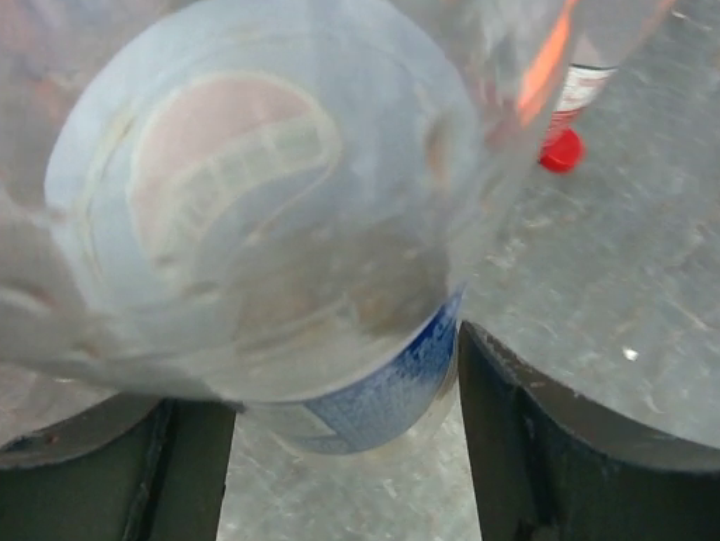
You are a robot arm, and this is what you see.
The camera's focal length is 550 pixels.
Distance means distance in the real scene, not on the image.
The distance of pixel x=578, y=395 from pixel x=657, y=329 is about 29.8 centimetres.
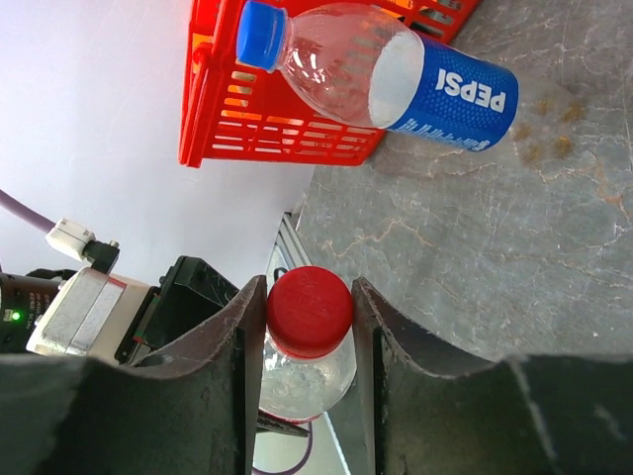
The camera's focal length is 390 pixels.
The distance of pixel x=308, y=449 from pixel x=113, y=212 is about 53.8 centimetres.
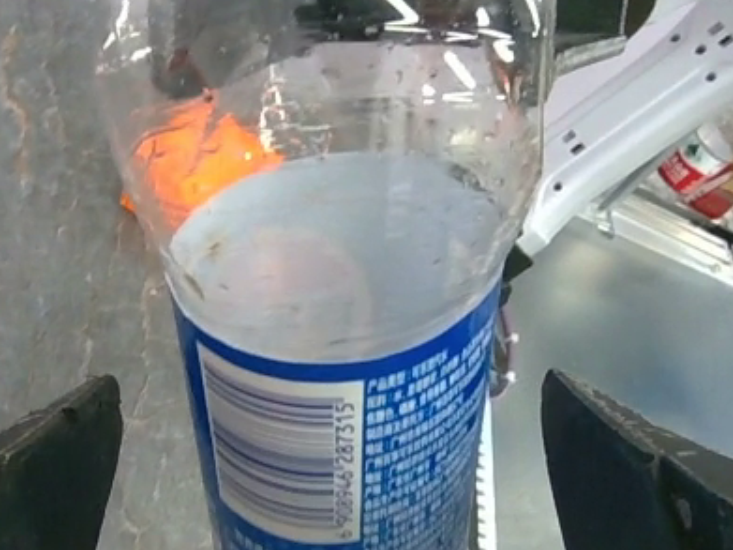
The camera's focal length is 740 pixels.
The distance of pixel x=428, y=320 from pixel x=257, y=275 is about 2.3 centimetres.
